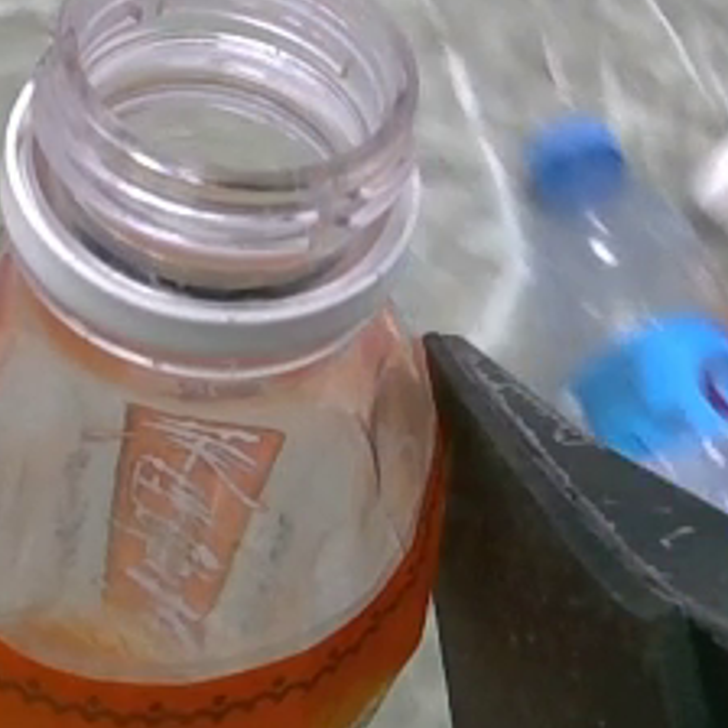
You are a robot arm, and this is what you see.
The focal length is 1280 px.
Input: What would you say the width of the blue cap at 576,154 is?
A: 3.2 cm
B: 1.6 cm
Output: A
Input: Which of the two, the bottle at 134,502 or the blue cap at 576,154, is further from the camera?
A: the bottle
B: the blue cap
Output: B
